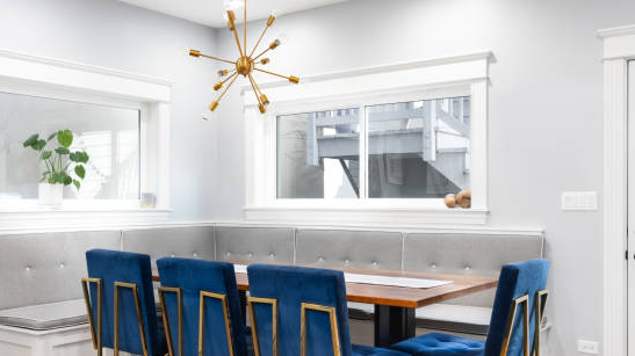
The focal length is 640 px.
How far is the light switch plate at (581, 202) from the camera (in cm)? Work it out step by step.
Edge pixels: (560, 200), (597, 200)
True size ~ 20.9 cm
Size in the image = 597 - 560 = 37 px
Depth = focal length * true size / size in the image = 640 * 20.9 / 37 = 361.5 cm
